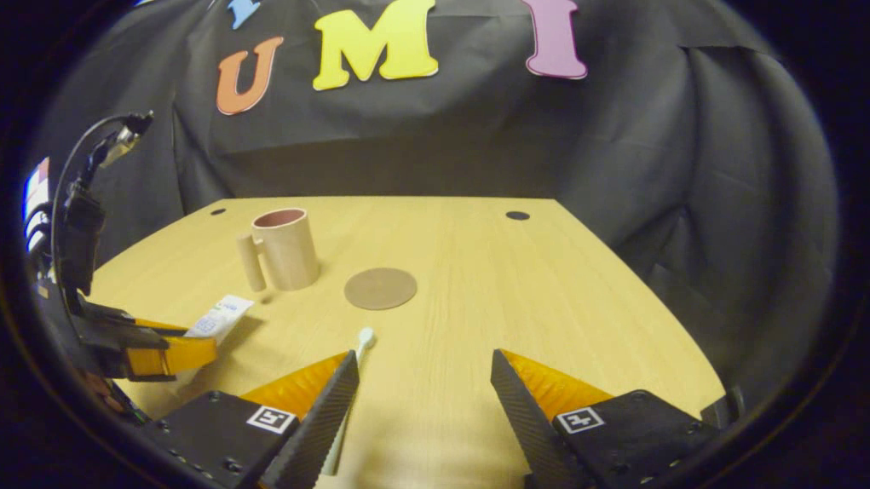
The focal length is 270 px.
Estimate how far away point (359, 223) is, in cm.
57.5
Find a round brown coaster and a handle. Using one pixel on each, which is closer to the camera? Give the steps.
Round brown coaster: pixel (379, 287), depth ≈ 35.5 cm
Handle: pixel (250, 247), depth ≈ 28.3 cm
Comparison: 28.3 < 35.5
Closer to the camera: handle
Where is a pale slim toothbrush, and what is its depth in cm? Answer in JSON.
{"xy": [368, 338], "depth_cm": 25.6}
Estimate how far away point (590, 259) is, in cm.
40.6
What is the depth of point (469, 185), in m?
0.714
